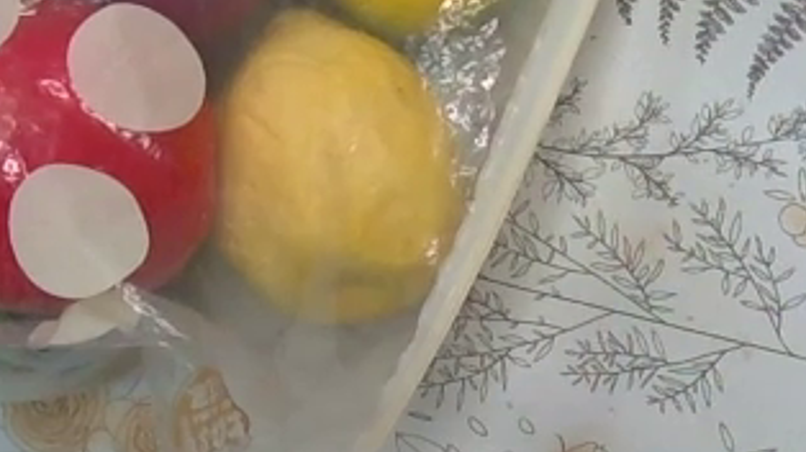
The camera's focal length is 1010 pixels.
Toward the bag at (152, 88), the yellow-green fruit at (340, 209) must move in the image in this vertical direction: up.
Left/right direction to push the bag at (152, 88) to the yellow-green fruit at (340, 209): right.
